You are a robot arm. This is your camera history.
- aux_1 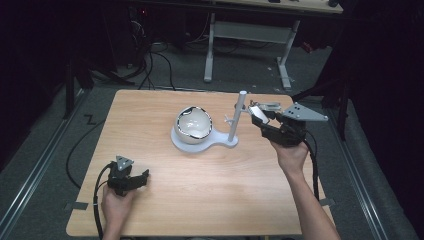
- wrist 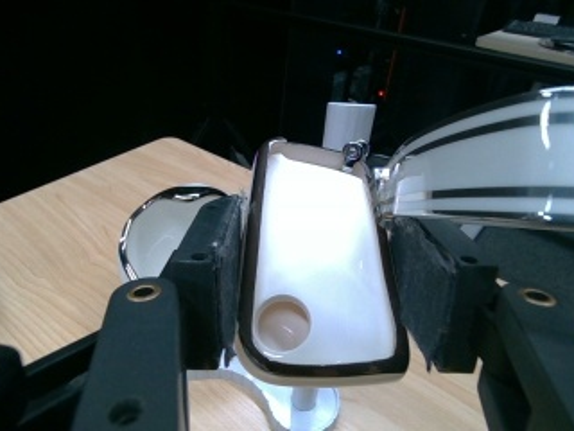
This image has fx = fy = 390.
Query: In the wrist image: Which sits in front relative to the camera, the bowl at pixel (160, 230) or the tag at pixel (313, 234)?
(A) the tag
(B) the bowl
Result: A
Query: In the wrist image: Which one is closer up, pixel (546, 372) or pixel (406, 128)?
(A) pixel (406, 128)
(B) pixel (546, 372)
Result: B
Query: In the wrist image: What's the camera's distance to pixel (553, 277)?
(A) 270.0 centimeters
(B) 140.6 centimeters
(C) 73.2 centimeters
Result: B
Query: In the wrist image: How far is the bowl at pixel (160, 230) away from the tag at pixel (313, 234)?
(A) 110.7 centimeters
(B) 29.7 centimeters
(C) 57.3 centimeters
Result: B
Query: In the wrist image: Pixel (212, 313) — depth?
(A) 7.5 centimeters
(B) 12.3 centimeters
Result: A
